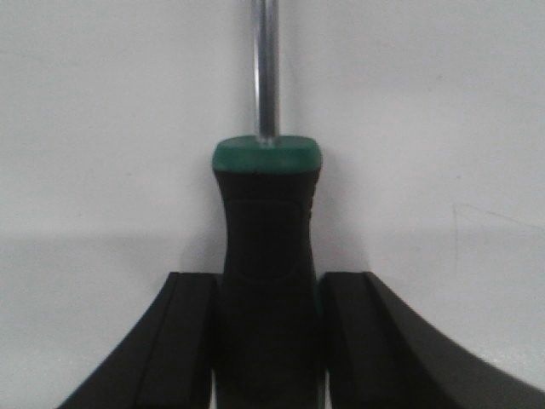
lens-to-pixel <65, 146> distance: 0.112m
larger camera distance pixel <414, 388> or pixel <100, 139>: Pixel <100, 139>
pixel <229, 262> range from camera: 0.098m
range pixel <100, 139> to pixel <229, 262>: 0.048m
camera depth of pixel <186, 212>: 0.115m
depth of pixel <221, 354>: 0.098m
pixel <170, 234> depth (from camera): 0.116m
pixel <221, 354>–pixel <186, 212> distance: 0.038m
